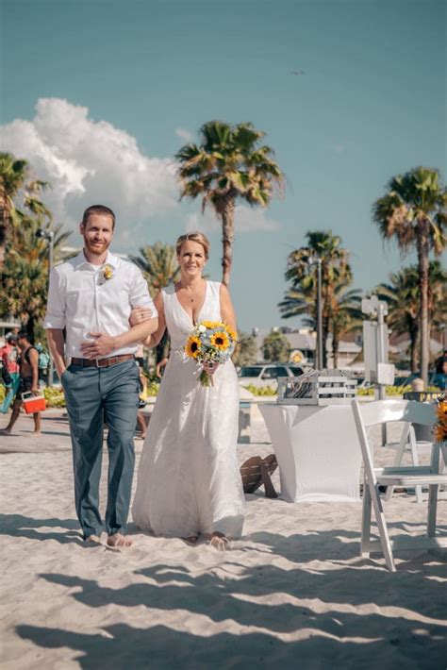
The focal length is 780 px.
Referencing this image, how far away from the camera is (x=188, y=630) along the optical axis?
11.9 ft

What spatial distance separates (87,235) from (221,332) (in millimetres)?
1152

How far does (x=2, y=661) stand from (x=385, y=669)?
159 centimetres

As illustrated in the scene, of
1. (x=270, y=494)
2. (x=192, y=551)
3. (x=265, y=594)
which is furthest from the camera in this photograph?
(x=270, y=494)

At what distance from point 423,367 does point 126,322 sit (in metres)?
27.0

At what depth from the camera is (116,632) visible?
361cm

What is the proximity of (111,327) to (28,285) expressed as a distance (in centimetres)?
4037

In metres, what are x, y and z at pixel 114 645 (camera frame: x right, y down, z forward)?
(-0.48, 1.37, 3.44)

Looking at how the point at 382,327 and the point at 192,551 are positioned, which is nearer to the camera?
the point at 192,551

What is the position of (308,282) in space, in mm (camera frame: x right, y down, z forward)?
(5777, -3543, 52906)

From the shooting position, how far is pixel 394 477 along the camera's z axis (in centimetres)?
467

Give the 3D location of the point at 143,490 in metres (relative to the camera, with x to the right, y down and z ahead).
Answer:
(-0.59, 1.16, 5.84)

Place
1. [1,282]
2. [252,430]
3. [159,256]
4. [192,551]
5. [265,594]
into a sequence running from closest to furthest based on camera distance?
[265,594] → [192,551] → [252,430] → [1,282] → [159,256]

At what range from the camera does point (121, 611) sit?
3.92m

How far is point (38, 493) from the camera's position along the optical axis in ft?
25.9

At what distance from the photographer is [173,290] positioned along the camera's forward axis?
5926mm

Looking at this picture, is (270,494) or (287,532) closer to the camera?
(287,532)

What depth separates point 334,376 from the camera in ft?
23.0

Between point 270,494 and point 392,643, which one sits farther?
point 270,494

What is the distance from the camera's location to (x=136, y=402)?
536 centimetres

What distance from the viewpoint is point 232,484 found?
18.2 feet

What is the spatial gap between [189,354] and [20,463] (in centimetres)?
546

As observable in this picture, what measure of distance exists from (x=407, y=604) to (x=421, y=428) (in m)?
4.34
